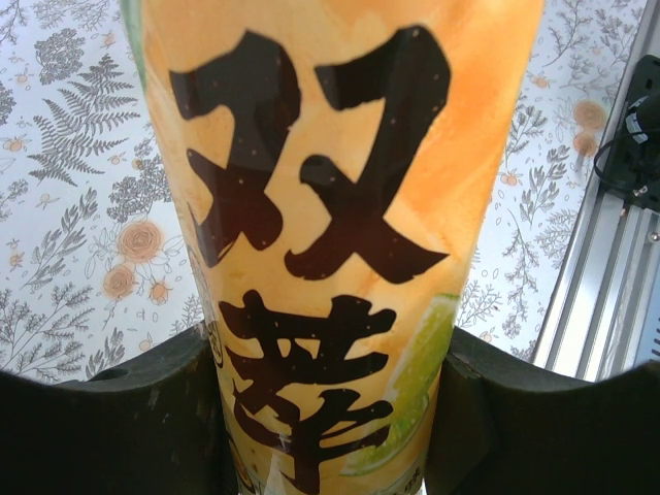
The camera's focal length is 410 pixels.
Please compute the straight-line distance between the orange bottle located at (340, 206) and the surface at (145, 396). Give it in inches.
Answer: 1.6 inches.
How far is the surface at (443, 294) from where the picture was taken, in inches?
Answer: 2.8 inches.
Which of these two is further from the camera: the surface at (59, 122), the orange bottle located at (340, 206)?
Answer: The surface at (59, 122).
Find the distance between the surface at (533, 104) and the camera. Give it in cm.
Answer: 46.0 centimeters.
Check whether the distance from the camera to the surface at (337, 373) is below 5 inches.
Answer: Yes.
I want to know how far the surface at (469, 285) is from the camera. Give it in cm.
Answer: 39.2 centimeters.
